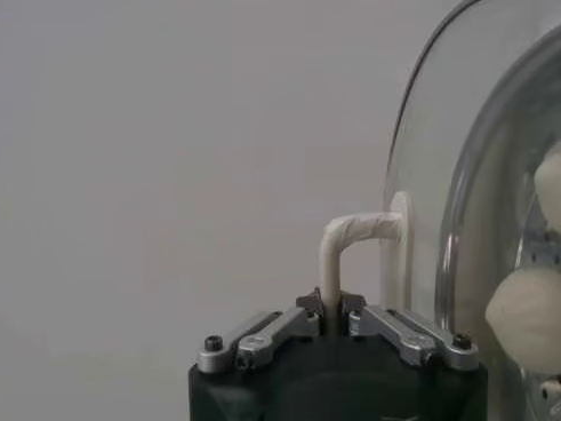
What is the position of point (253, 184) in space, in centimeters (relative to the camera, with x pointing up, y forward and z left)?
(3.7, 54.8, 3.9)

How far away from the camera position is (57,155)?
1.817ft

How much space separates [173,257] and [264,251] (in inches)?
5.02

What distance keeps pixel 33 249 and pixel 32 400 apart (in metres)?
0.207

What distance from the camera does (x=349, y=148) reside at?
551 mm

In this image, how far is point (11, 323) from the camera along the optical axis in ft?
1.780

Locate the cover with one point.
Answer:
[425, 172]

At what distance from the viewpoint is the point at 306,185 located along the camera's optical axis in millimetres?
546

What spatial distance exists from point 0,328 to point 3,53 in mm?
386

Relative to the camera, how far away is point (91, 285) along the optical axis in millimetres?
543

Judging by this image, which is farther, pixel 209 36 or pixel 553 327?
pixel 209 36

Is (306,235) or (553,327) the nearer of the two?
(553,327)

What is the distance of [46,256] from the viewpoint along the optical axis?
1.794ft

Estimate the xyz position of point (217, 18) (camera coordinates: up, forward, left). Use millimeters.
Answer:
(288, 573, 94)

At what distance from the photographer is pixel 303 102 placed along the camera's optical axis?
559 mm

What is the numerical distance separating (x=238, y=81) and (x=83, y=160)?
0.812 feet

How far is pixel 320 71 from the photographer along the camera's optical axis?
1.845ft
